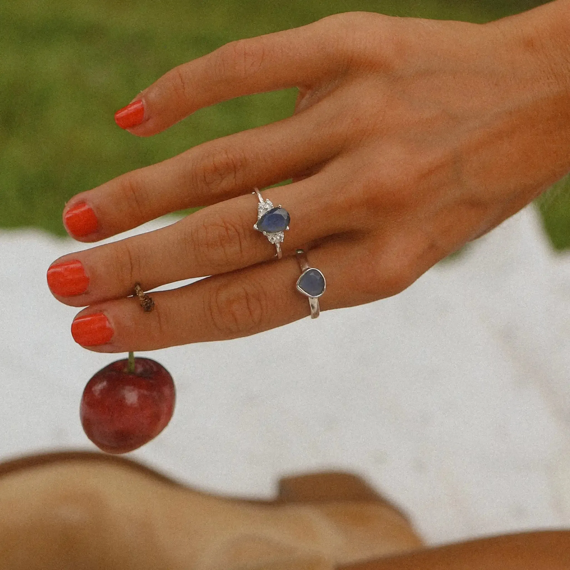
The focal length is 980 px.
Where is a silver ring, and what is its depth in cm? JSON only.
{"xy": [271, 221], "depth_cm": 24.4}
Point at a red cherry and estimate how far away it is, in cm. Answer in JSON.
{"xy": [127, 405], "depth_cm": 25.4}
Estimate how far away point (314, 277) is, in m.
0.251
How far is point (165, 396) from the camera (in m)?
0.262
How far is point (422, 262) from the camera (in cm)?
26.5
